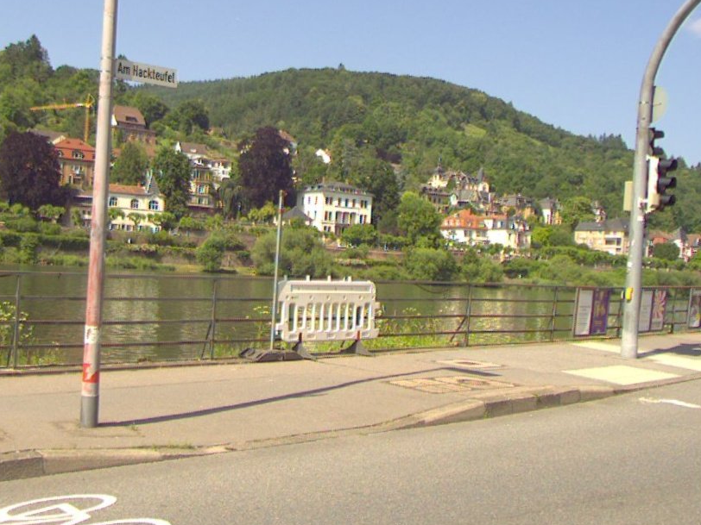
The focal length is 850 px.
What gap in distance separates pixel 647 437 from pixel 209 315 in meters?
5.23

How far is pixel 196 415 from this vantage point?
7.76 meters

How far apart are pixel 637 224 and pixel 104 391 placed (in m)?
10.3

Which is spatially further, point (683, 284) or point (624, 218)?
point (683, 284)

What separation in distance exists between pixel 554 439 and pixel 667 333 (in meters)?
12.0

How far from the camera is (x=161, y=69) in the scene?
7.26 meters

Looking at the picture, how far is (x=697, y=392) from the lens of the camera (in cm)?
1172

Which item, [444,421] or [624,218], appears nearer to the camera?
[444,421]

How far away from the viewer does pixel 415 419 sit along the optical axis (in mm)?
8441

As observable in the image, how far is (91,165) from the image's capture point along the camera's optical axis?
6675 millimetres

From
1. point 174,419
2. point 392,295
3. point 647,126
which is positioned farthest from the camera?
point 647,126

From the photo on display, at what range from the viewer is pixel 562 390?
10607mm

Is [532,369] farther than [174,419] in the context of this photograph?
Yes

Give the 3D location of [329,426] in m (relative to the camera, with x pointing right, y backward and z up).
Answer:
(-0.21, -7.87, -1.45)

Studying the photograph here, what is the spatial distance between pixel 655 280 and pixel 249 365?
41.6ft

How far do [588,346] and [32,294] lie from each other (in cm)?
984

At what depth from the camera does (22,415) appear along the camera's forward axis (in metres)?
6.80

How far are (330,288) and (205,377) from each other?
11.1 ft

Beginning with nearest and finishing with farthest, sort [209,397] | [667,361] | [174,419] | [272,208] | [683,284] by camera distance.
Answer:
[174,419], [209,397], [272,208], [667,361], [683,284]

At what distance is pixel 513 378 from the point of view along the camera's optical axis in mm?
10670

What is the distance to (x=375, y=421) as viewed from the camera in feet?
26.9

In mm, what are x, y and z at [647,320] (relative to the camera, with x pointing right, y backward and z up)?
(6382, -20122, -1232)

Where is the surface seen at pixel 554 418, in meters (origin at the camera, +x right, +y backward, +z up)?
(2.04, -9.20, -1.54)
